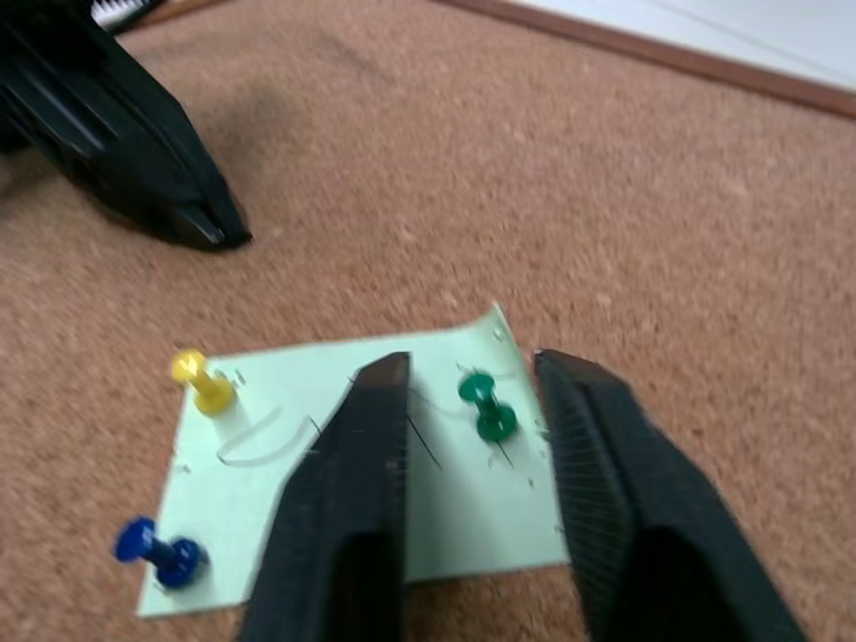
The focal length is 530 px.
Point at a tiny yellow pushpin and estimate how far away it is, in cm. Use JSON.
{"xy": [216, 393], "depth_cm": 10.4}
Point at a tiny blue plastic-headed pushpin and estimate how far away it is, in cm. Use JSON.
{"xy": [179, 561], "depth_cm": 8.4}
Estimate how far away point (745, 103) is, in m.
0.182
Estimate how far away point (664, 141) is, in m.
0.167
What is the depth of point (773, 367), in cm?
10.9
